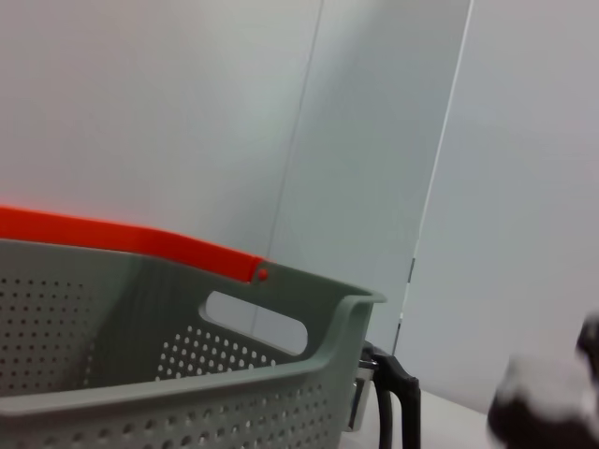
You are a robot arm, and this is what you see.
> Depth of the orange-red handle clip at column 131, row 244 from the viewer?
About 493 mm.
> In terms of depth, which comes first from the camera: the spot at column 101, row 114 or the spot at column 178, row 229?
The spot at column 101, row 114.
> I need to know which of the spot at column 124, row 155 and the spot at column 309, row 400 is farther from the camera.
The spot at column 124, row 155.
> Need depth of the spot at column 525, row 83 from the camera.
About 872 mm.
